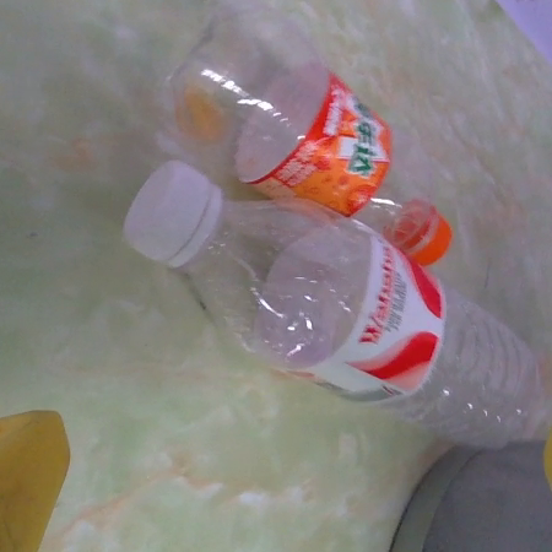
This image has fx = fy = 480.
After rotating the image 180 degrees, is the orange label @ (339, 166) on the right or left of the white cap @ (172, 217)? Left.
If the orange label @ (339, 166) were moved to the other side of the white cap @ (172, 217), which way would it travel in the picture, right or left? Left.
